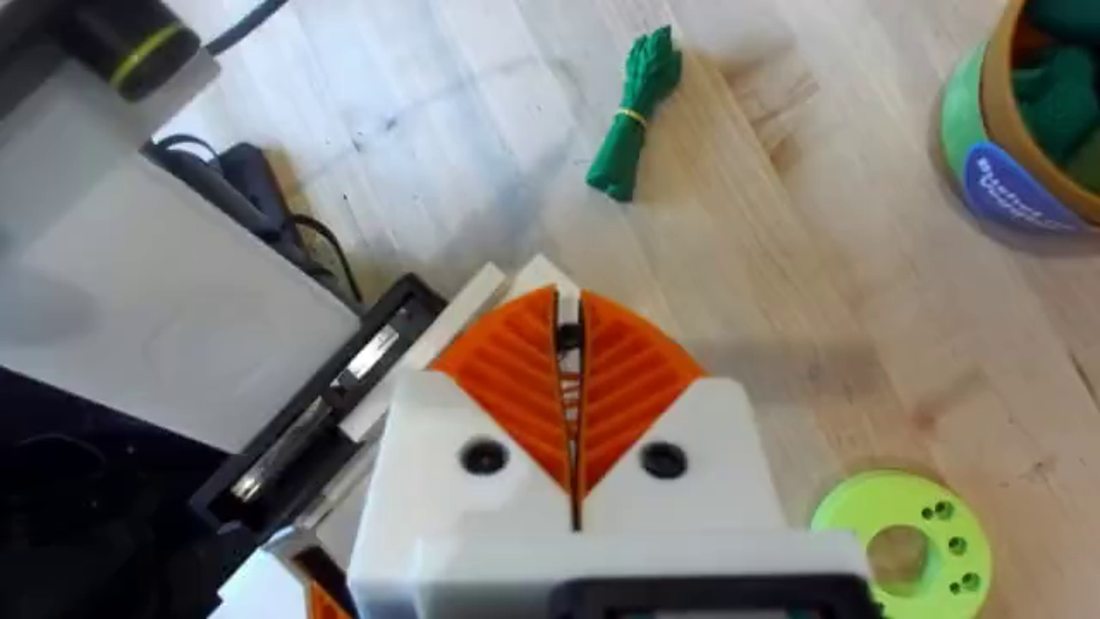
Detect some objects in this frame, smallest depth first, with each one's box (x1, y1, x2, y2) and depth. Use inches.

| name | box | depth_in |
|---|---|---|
| round cardboard container | [980, 0, 1100, 230] | 10.7 |
| round cardboard container | [938, 43, 1097, 234] | 12.0 |
| lime green plastic disc | [811, 469, 993, 619] | 13.0 |
| green string bundle | [586, 26, 682, 201] | 14.5 |

